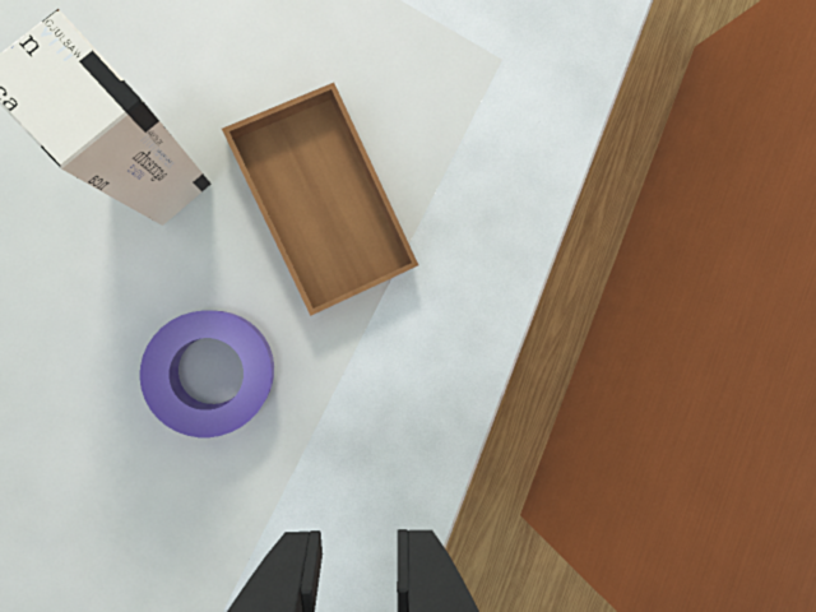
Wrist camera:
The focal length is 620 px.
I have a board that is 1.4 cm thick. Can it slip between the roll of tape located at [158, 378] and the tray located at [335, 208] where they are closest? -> Yep.
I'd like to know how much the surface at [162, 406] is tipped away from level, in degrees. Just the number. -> 0
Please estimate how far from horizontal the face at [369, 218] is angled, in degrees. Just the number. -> 0
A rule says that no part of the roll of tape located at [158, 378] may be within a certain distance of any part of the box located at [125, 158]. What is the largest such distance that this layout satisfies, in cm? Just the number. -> 4.4
